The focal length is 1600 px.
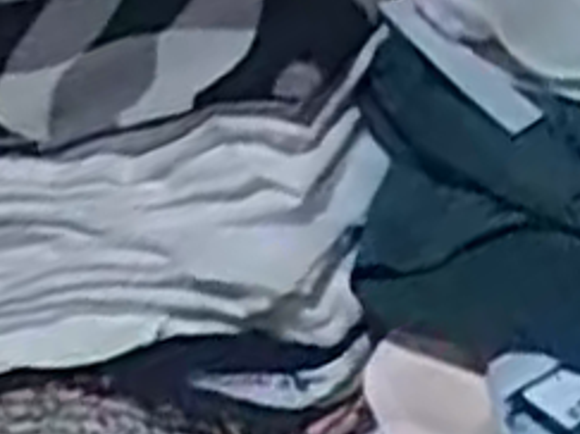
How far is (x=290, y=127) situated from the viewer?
550mm

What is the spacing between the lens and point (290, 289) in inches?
22.65

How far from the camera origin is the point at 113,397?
63.2 cm

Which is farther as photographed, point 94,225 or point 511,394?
point 94,225

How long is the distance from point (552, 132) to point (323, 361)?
4.75 inches

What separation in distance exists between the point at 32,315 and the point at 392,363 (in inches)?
5.96

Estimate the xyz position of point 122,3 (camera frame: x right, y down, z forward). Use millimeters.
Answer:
(-66, -84, 632)

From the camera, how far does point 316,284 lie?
58.1cm

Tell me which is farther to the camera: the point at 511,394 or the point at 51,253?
the point at 51,253

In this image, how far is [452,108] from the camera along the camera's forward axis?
594mm

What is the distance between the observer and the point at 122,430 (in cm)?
63.7

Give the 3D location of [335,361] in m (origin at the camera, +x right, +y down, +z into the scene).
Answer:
(0.017, 0.054, 0.603)

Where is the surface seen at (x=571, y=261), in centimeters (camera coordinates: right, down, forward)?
(9.7, 1.5, 54.7)

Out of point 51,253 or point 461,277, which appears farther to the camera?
point 51,253

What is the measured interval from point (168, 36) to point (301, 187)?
0.276ft

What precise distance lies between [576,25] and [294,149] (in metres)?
0.131

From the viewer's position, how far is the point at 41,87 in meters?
0.608

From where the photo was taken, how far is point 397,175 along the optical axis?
0.581 m

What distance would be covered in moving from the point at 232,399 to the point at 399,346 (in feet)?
0.234

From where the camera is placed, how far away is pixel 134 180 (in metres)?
0.594
